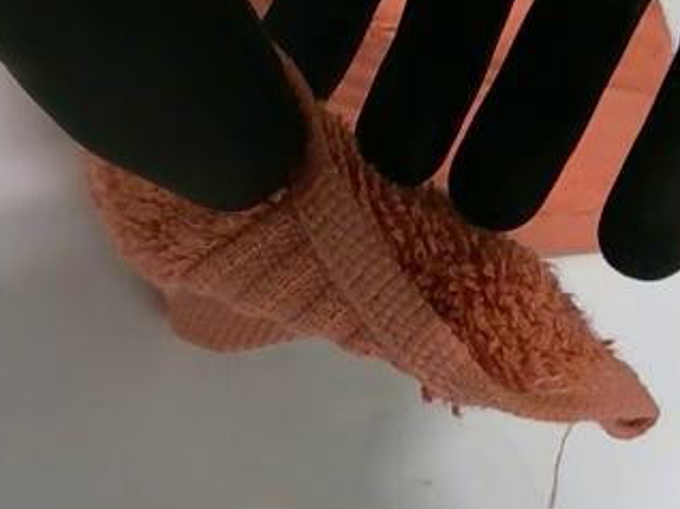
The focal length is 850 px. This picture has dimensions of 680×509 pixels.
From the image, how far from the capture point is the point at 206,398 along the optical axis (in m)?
0.186

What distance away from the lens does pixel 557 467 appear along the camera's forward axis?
0.231 meters

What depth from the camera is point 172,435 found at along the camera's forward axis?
0.178 meters

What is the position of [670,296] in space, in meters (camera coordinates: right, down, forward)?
(0.121, 0.015, 0.301)

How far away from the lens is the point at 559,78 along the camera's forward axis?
12.7cm

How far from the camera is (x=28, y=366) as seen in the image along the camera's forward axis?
170 mm

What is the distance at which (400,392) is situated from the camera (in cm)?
21.4

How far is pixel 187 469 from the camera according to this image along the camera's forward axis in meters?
0.176

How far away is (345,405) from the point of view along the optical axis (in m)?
0.203

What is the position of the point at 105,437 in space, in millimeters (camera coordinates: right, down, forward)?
(-46, 36, 171)

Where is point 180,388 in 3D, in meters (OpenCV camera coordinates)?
(-0.034, 0.029, 0.184)

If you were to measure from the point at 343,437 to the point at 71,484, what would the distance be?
6.3cm

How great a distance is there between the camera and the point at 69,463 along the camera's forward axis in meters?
0.165
